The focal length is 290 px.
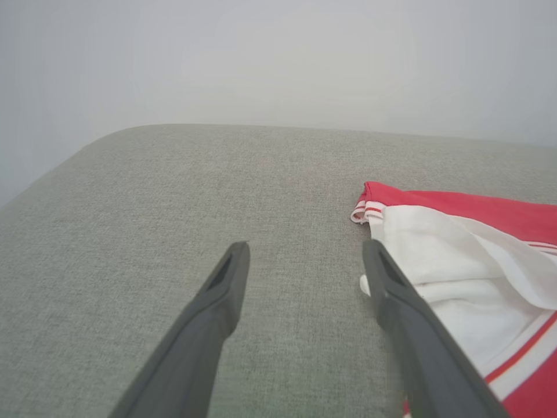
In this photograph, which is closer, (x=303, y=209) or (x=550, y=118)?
(x=303, y=209)

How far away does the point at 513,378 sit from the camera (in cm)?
13.9

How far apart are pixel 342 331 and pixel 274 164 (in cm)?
20.5

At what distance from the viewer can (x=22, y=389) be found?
16.9 cm

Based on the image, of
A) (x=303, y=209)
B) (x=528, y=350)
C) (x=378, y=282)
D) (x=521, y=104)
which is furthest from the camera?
(x=521, y=104)

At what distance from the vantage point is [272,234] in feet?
0.781

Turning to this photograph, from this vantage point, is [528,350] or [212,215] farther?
[212,215]

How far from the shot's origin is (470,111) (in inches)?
22.03

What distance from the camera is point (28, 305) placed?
21.1cm

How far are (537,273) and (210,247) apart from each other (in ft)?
0.739

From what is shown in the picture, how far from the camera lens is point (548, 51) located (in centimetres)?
46.3

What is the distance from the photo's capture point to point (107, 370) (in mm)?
173

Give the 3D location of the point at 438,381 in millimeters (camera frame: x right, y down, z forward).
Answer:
(33, 36, 55)

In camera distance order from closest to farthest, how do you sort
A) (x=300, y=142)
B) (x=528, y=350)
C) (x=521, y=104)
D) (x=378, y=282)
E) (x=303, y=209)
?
(x=378, y=282), (x=528, y=350), (x=303, y=209), (x=300, y=142), (x=521, y=104)

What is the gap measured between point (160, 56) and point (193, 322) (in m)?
0.661

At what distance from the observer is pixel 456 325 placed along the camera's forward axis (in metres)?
0.156

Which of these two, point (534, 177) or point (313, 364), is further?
point (534, 177)

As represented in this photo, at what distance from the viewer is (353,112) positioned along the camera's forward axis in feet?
1.979

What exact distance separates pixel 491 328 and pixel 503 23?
589mm

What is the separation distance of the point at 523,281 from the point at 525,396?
6.0 cm

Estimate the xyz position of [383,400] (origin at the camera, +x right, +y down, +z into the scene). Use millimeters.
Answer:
(56, 103, 147)

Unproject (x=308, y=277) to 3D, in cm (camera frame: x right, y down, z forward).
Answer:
(2.2, 4.9, 20.4)

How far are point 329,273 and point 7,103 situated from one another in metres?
0.833
